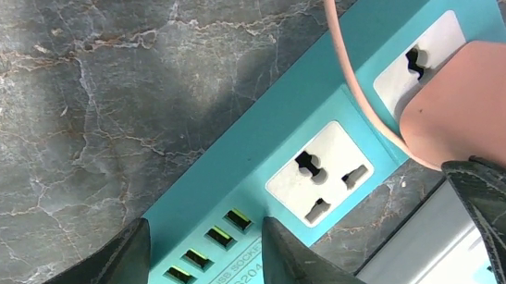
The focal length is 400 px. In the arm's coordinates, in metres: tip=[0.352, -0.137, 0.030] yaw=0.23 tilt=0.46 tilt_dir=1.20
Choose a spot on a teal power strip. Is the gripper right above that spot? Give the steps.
Teal power strip: at (291, 166)
Going straight down, the gripper lands at: (203, 227)
Offset right in the picture ≈ 0.031 m
Offset up in the picture ≈ 0.024 m
Picture right, in the arm's axes = (cos(yaw), sin(yaw)) = (cos(0.23), sin(0.23)) = (0.974, 0.228)
Picture up, in the arm's axes = (-sin(yaw), cos(yaw)) = (-0.228, 0.974)
Move = offset right × picture right + offset up × picture up = 0.031 × (0.974, 0.228) + 0.024 × (-0.228, 0.974) = (0.025, 0.030) m
Goal = tip + move = (0.352, -0.137) + (0.025, 0.030) = (0.377, -0.107) m
Distance to move = √(0.025² + 0.030²) = 0.039 m
Lined up (within 0.02 m)? 0.039 ≥ 0.02, so no
